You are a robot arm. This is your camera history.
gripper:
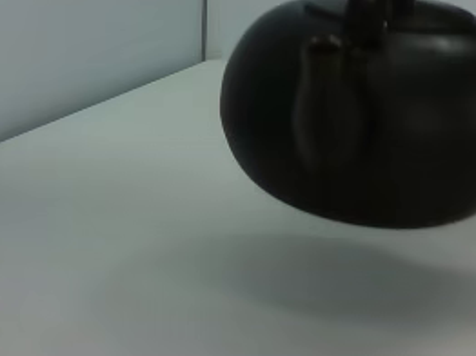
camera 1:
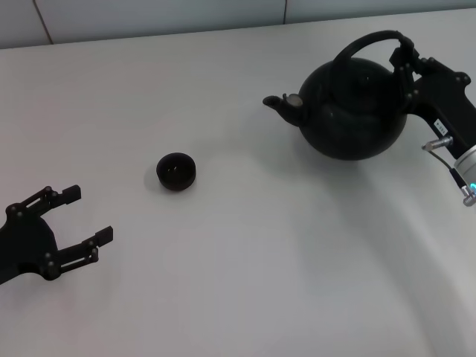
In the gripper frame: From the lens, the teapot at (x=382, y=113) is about 41 cm away.
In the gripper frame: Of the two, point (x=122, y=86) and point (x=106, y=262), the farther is point (x=122, y=86).
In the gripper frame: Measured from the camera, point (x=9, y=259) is 53 cm away.
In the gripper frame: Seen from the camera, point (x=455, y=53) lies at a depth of 42 cm.
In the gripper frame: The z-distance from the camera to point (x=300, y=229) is 58 cm.
